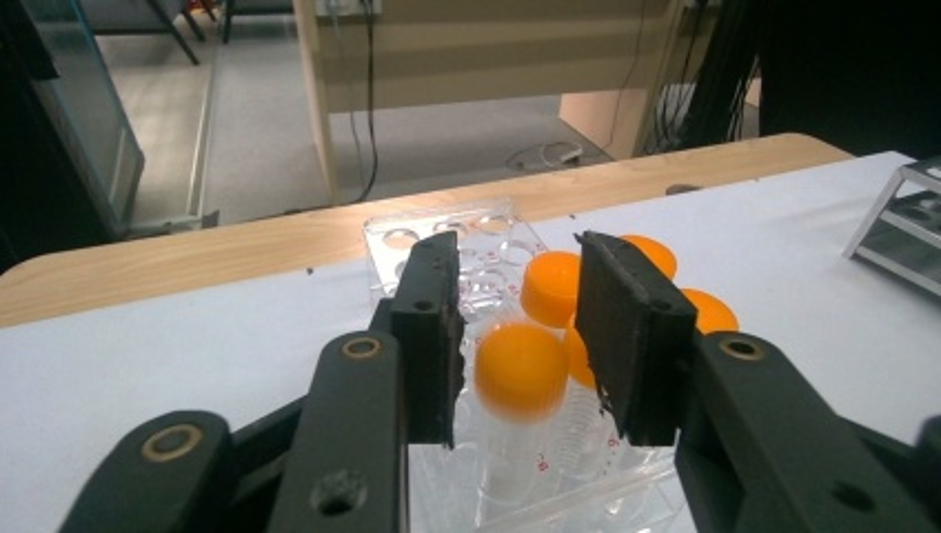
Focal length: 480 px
* **true width of the orange cap at (520,371):** 2 centimetres
